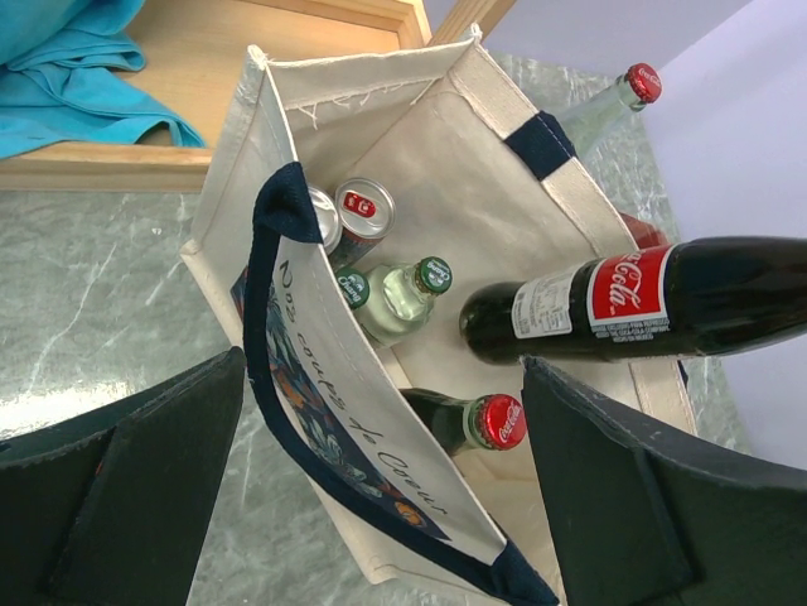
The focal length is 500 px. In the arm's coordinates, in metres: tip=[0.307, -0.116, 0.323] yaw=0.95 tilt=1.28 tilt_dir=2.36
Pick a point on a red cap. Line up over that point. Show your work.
Red cap: pixel (646, 82)
Where the gripper would land: (218, 439)
Gap right in the image ≈ 0.198 m
Gap up in the image ≈ 0.219 m
Image right, in the arm's axes = (cos(yaw), sin(yaw)) = (cos(0.95), sin(0.95)) = (0.582, 0.813)
Image up, in the arm's axes = (-sin(yaw), cos(yaw)) = (-0.813, 0.582)
Move = gap right · image right + gap up · image up = 0.198 · (0.582, 0.813) + 0.219 · (-0.813, 0.582) = (-0.063, 0.288) m
Target = tip + move = (0.307, -0.116) + (-0.063, 0.288) = (0.244, 0.172) m
Distance to move = √((-0.063)² + 0.288²) = 0.295 m
Lined up to begin with (within 0.02 m)? 0.295 ≥ 0.02, so no
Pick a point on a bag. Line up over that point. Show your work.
Bag: pixel (483, 176)
Where the gripper would land: (218, 439)
Gap right in the image ≈ 0.121 m
Gap up in the image ≈ 0.168 m
Image right, in the arm's axes = (cos(yaw), sin(yaw)) = (cos(0.95), sin(0.95)) = (0.582, 0.813)
Image up, in the arm's axes = (-sin(yaw), cos(yaw)) = (-0.813, 0.582)
Move = gap right · image right + gap up · image up = 0.121 · (0.582, 0.813) + 0.168 · (-0.813, 0.582) = (-0.066, 0.196) m
Target = tip + move = (0.307, -0.116) + (-0.066, 0.196) = (0.241, 0.080) m
Distance to move = √((-0.066)² + 0.196²) = 0.207 m
Lined up to begin with (within 0.02 m)? 0.207 ≥ 0.02, so no
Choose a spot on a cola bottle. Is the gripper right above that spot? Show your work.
Cola bottle: pixel (710, 296)
Where the gripper would land: (218, 439)
Gap right in the image ≈ 0.165 m
Gap up in the image ≈ 0.050 m
Image right, in the arm's axes = (cos(yaw), sin(yaw)) = (cos(0.95), sin(0.95)) = (0.582, 0.813)
Image up, in the arm's axes = (-sin(yaw), cos(yaw)) = (-0.813, 0.582)
Move = gap right · image right + gap up · image up = 0.165 · (0.582, 0.813) + 0.050 · (-0.813, 0.582) = (0.055, 0.163) m
Target = tip + move = (0.307, -0.116) + (0.055, 0.163) = (0.362, 0.047) m
Distance to move = √(0.055² + 0.163²) = 0.172 m
Lined up (within 0.02 m)? 0.172 ≥ 0.02, so no
